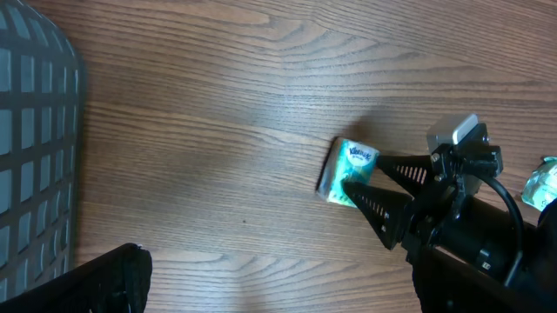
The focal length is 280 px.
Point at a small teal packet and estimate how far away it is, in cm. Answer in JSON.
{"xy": [352, 156], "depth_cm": 32.3}
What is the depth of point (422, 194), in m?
0.253
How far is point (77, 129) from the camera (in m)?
0.287
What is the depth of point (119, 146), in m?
0.308
